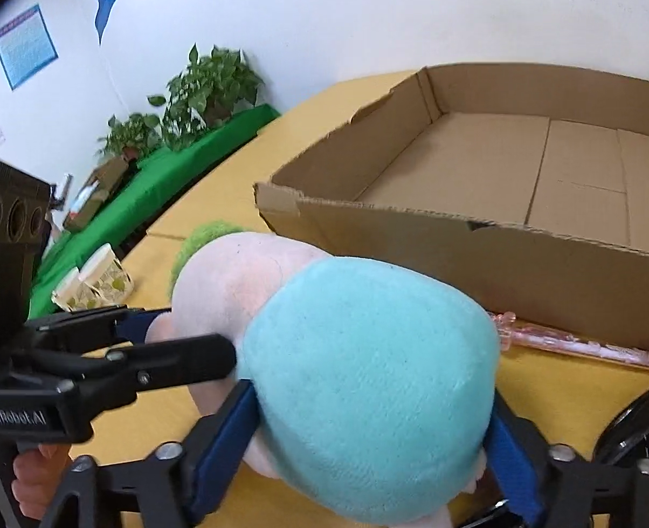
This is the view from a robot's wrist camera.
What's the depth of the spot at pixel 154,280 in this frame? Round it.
41 cm

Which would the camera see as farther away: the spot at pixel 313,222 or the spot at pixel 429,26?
the spot at pixel 429,26

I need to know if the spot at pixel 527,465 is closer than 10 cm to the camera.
yep

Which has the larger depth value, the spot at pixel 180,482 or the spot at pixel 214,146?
the spot at pixel 214,146

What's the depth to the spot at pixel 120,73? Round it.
160 cm

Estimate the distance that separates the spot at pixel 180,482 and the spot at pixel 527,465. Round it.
9 cm

